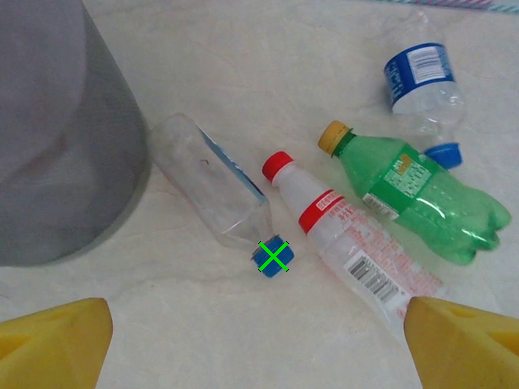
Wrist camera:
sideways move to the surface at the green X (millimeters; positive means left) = -15
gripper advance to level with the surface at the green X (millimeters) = 140
